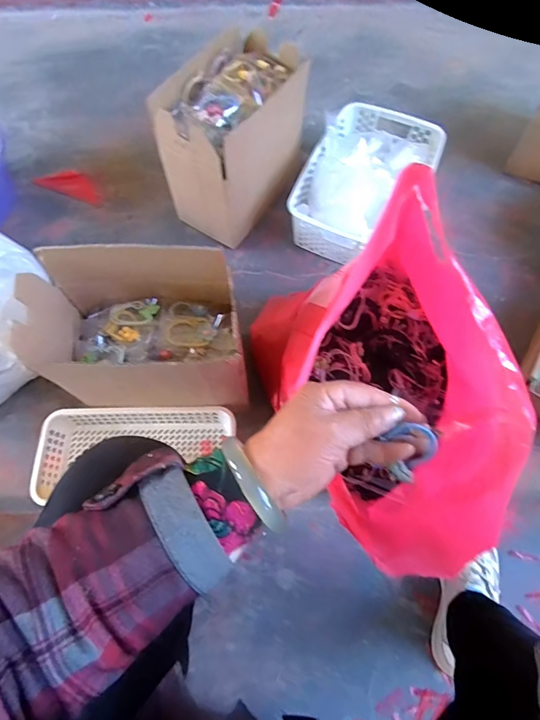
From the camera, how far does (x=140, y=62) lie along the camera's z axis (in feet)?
3.149

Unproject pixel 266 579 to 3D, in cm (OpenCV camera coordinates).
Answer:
(-0.6, 37.0, 71.3)

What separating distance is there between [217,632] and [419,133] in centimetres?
92.9

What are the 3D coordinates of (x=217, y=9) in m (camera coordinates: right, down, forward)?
(-0.127, -0.855, 1.031)

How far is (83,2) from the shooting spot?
1.066 m

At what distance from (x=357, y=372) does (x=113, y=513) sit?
1.121 ft

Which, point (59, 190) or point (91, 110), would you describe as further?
point (91, 110)

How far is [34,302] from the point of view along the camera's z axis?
479 millimetres

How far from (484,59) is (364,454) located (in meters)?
1.134

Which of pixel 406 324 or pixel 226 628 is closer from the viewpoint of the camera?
pixel 406 324

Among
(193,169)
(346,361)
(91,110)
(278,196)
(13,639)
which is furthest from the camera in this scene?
(91,110)

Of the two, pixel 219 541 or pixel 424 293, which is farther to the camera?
pixel 424 293

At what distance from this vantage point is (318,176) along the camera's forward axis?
27.42 inches

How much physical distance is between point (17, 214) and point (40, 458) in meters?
0.472

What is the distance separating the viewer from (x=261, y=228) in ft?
2.525

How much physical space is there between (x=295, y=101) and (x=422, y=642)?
0.868 meters

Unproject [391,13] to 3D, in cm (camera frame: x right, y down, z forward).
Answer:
(31.0, -88.4, 107.8)

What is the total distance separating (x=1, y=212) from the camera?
79.3cm

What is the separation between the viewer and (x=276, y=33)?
1016 mm

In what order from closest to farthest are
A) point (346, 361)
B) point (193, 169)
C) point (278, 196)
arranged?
point (346, 361) → point (193, 169) → point (278, 196)

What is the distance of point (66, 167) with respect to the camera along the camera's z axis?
830 millimetres

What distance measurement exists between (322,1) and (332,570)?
1.312 meters

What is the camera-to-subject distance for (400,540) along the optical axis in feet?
1.434
